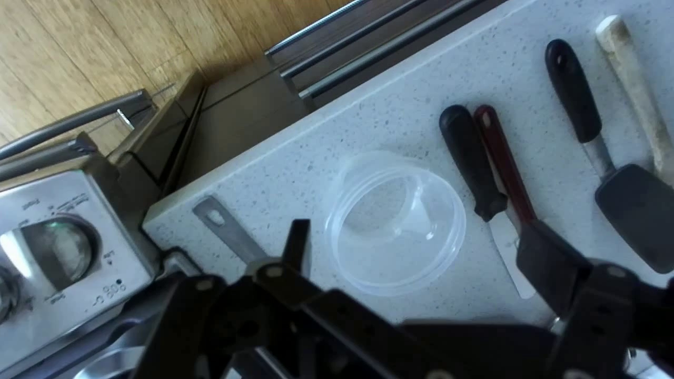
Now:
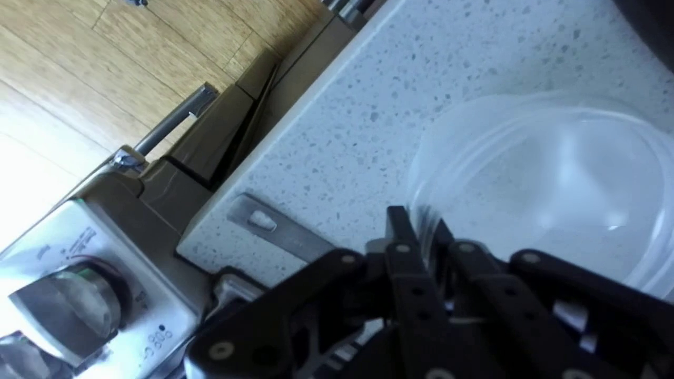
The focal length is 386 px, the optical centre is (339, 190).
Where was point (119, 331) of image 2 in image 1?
[82, 278]
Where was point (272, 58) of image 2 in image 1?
[201, 80]
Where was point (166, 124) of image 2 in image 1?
[89, 114]
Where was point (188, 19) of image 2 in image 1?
[125, 17]
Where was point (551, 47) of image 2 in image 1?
[413, 156]
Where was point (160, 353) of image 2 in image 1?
[109, 303]
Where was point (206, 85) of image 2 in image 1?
[144, 91]
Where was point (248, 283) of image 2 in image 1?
[189, 262]
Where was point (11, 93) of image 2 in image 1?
out of view
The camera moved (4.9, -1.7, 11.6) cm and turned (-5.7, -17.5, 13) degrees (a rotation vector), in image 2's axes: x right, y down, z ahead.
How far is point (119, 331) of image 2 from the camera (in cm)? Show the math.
Same point in image 1: (82, 278)
Lens distortion: small
Corrected for the turn = (82, 278) rotated by (5.7, 17.5, -13) degrees = (247, 265)
Disparity in x = 247 − 119 = 128 px
Pixels from centre = 247 − 339 = -92 px
Depth = (focal length × move right − pixels from centre × move ahead) ÷ disparity = (386 × 4.9 − (-92) × 11.6) ÷ 128 = (1891.4 − (-1067.2)) ÷ 128 = 2958.6 ÷ 128 = 23.1 cm
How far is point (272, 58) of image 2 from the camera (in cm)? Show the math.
Same point in image 1: (201, 80)
Lens distortion: small
Corrected for the turn = (201, 80) rotated by (5.7, 17.5, -13) degrees = (297, 66)
Disparity in x = 297 − 272 = 25 px
Pixels from centre = 297 − 339 = -42 px
Depth = (focal length × move right − pixels from centre × move ahead) ÷ disparity = (386 × 4.9 − (-42) × 11.6) ÷ 25 = (1891.4 − (-487.2)) ÷ 25 = 2378.6 ÷ 25 = 95.1 cm
